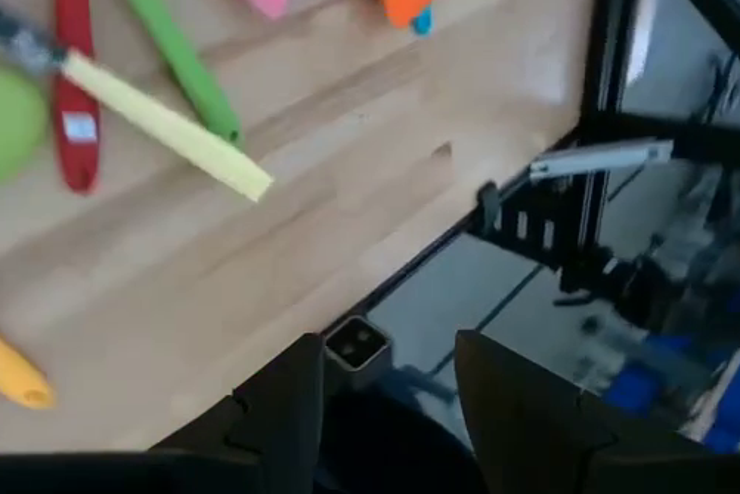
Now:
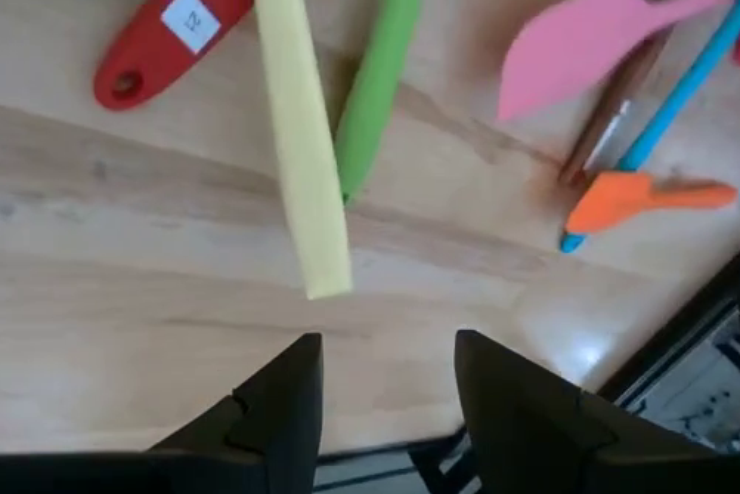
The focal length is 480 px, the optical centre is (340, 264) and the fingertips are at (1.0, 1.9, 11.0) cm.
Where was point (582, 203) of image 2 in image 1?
out of view
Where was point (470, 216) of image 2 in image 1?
[329, 73]
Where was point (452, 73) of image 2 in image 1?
[229, 16]
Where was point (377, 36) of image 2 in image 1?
[159, 43]
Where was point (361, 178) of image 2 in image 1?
[230, 118]
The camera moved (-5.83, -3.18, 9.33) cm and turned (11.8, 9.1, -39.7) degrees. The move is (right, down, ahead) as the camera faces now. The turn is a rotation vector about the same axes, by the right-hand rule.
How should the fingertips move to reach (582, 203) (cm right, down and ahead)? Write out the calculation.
Same point in image 1: out of view, so can't triangulate
Depth by eye ≈ 22.9 cm
Right of the camera ≈ 11.7 cm
Down from the camera ≈ -2.9 cm
Offset = (right, down, depth) - fingertips = (11.7, -2.9, 22.9) - (1.0, 1.9, 11.0) = (10.7, -4.8, 11.9) cm
If I closed now, would that point be between the fingertips? no
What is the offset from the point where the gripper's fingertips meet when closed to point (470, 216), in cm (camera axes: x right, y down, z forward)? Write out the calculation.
Same point in image 1: (329, 73)
Lens distortion: small
With the camera's turn undone = (329, 73) rotated by (-11.8, -9.1, 39.7) degrees = (347, 183)
Shift in x = 347 - 470 = -123 px
Pixels from centre = 347 - 340 = 7 px
Depth = (focal length · move right - pixels from centre · move ahead) / shift = (480 · (-5.83) - 7 · 9.33) / (-123) = (-2798.4 - 65.31) / (-123) = -2863.71 / (-123) = 23.3 cm
Right of the camera = (x - centre x) · depth / focal length = (470 - 340) · 23.3 / 480 = 6.3 cm
Down from the camera = (y - centre y) · depth / focal length = (216 - 264) · 23.3 / 480 = -2.3 cm
Offset = (right, down, depth) - fingertips = (6.3, -2.3, 23.3) - (1.0, 1.9, 11.0) = (5.3, -4.2, 12.3) cm
If I closed now, would that point be between the fingertips? no
